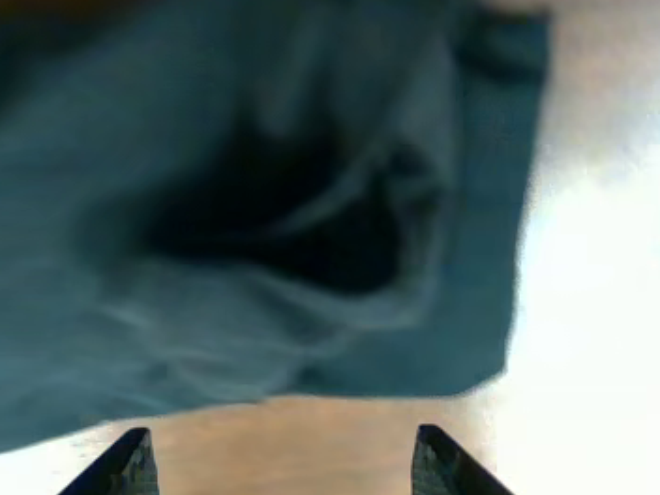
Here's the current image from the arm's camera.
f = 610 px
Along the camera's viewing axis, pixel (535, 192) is 0.258 metres out.
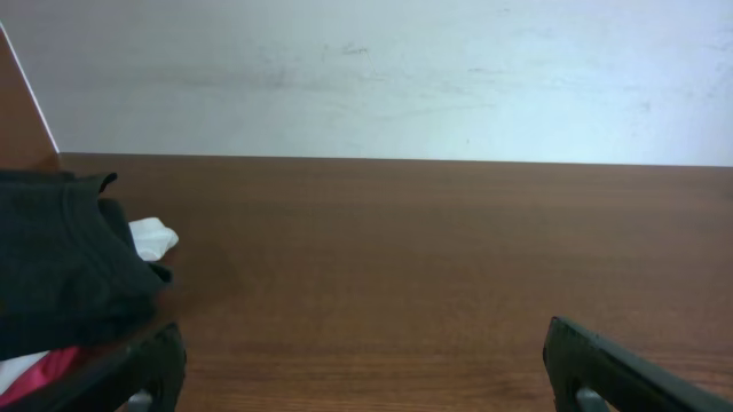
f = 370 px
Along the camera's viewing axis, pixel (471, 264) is 0.388 metres out.
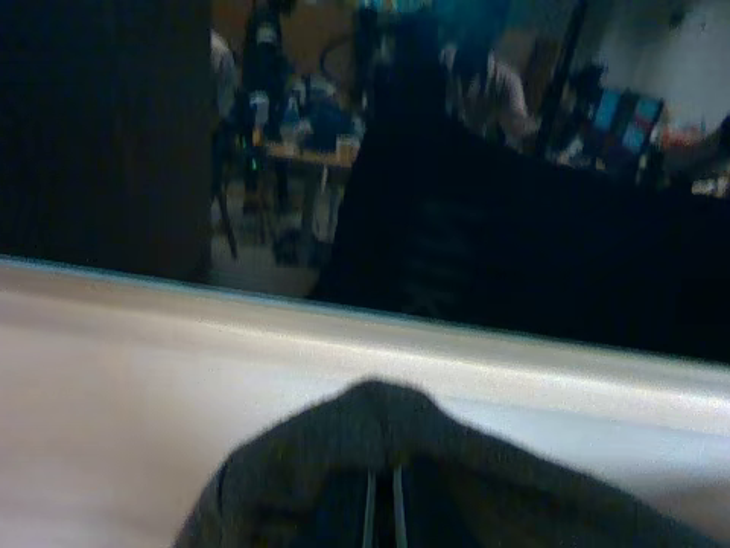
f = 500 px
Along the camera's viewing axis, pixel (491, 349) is 0.425 metres out.
